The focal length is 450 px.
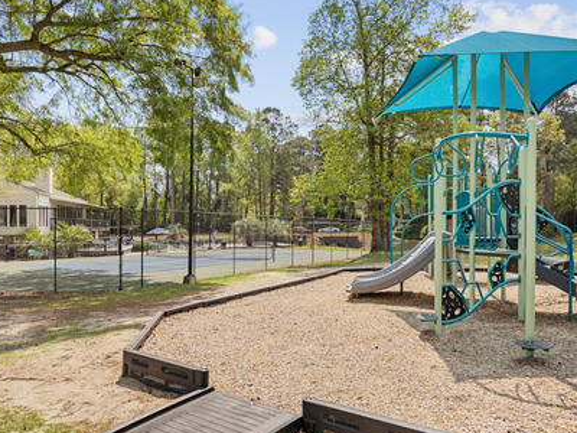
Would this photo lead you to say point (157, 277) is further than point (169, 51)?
Yes

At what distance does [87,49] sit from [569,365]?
13866 mm

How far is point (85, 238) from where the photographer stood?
2602cm

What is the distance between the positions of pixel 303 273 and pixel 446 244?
293 inches

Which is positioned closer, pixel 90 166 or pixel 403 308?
pixel 403 308

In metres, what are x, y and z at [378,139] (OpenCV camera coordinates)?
(4.42, -3.83, 22.67)

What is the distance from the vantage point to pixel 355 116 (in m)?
22.0

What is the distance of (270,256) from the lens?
87.3 ft

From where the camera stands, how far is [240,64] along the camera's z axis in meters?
13.2

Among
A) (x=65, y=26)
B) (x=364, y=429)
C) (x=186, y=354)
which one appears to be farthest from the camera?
(x=65, y=26)

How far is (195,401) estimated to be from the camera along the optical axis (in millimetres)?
3599

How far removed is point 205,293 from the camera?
420 inches

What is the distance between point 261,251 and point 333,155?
898cm

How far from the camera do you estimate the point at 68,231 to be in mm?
25833

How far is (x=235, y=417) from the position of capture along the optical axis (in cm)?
332

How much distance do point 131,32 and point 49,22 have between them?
1935mm

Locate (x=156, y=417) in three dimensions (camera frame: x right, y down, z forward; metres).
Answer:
(-0.99, 1.50, 3.27)

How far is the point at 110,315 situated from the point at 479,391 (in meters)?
6.48

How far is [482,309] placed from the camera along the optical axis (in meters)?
7.76

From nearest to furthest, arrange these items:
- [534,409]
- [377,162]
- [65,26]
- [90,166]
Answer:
[534,409]
[65,26]
[90,166]
[377,162]

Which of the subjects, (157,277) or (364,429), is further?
(157,277)

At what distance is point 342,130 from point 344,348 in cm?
1819

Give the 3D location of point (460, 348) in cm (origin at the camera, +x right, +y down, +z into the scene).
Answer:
(202, 157, 542)
